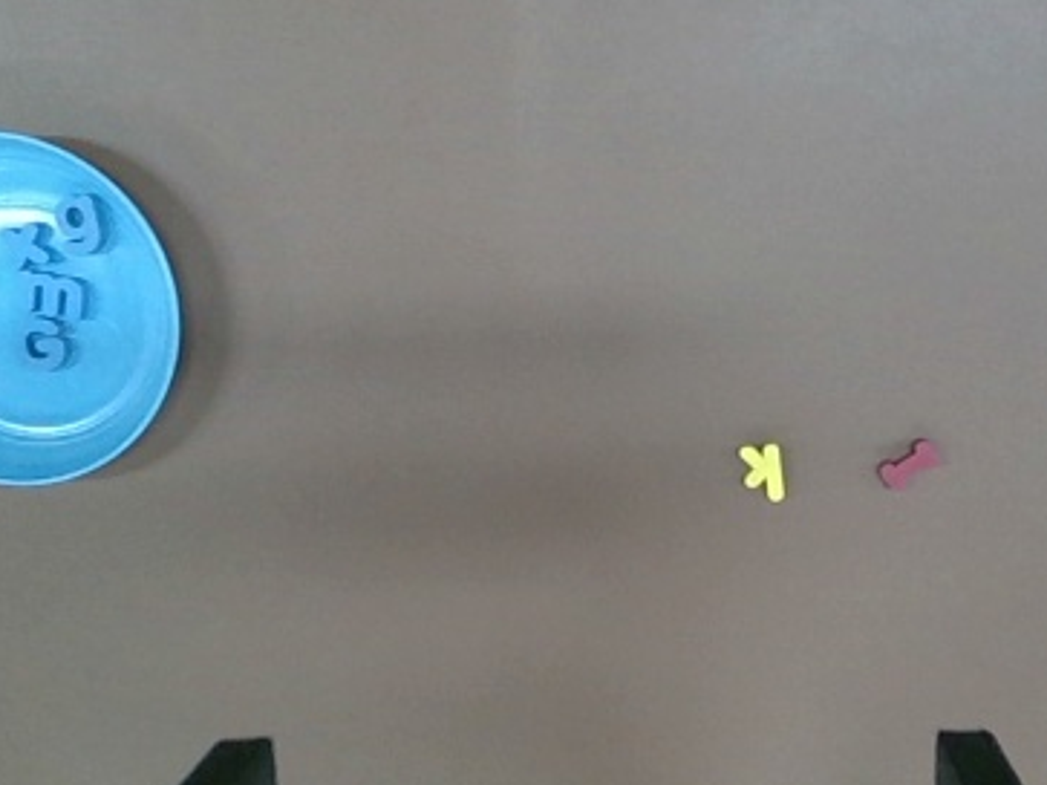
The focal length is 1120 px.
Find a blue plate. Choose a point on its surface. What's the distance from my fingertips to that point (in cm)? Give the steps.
Where the fingertips would meet: at (608, 754), depth ≈ 16.4 cm
Blue plate: at (4, 307), depth ≈ 62.8 cm
Forward = object depth − fingertip depth = 62.8 − 16.4 = 46.4 cm
Right of the fingertips ≈ -37.3 cm
Down from the fingertips ≈ -8.3 cm
Distance = √(forward² + right² + down²) = √(46.4² + (-37.3)² + (-8.3)²) = 60.1 cm
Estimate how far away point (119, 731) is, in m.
0.689
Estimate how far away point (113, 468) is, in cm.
65.5
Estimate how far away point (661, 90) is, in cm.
60.1
